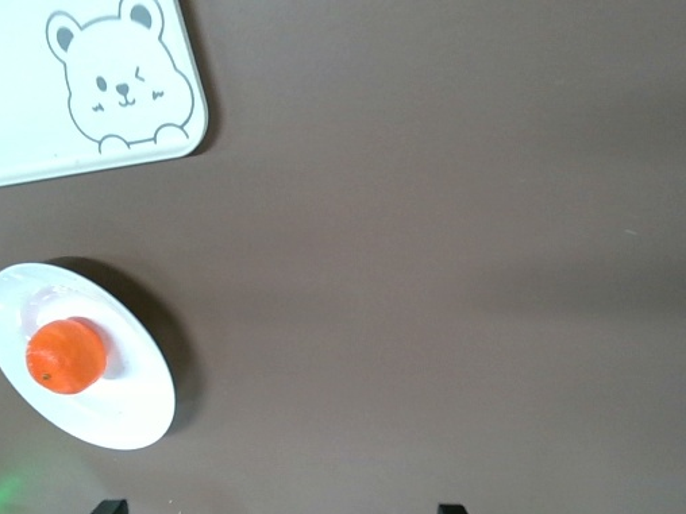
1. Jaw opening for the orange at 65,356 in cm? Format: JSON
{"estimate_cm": 7.2}
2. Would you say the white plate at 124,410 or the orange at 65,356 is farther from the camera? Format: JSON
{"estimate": "white plate"}
